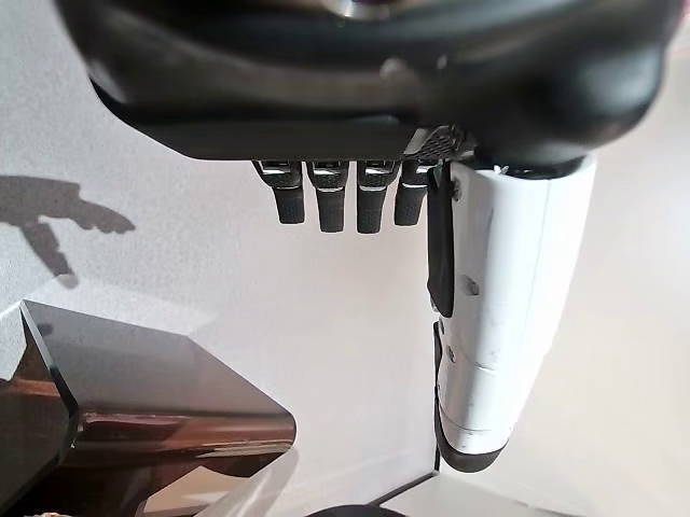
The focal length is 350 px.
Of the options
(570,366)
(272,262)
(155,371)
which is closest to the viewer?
(155,371)

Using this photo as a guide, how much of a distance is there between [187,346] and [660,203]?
1397 millimetres

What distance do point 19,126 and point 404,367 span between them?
4.363ft

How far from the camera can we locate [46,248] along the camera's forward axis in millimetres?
547

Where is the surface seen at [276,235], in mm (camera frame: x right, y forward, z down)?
(-209, 921, -50)

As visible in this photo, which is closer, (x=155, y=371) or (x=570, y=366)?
(x=155, y=371)

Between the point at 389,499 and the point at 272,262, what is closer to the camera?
the point at 272,262

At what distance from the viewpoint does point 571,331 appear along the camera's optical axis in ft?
4.239

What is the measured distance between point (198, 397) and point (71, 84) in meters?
0.550

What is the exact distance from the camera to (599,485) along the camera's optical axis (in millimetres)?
1223

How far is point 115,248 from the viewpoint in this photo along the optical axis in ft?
2.046

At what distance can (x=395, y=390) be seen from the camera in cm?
138.5

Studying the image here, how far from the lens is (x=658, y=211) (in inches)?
44.18

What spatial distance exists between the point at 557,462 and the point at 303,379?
1037mm

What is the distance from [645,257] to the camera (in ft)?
3.758

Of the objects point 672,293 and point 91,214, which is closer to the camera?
point 91,214

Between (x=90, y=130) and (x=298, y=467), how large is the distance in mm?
920

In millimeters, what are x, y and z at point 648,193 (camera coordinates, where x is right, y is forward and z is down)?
(943, 1142, -198)

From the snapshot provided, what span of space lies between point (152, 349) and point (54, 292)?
0.195m

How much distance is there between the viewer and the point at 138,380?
0.380 metres

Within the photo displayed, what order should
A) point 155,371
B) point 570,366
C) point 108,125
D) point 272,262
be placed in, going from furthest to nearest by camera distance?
point 570,366 > point 272,262 > point 108,125 > point 155,371

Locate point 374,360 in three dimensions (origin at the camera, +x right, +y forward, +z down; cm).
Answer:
(6.6, 127.3, 38.3)

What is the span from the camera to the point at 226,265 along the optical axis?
805 mm
